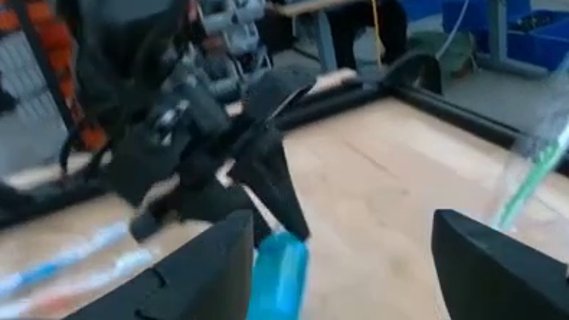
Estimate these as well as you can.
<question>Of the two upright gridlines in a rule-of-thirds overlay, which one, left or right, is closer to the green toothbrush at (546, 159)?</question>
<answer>right</answer>
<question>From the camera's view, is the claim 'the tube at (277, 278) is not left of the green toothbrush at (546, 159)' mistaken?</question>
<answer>yes</answer>
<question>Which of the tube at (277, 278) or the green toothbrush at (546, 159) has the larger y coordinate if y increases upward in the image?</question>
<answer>the green toothbrush</answer>
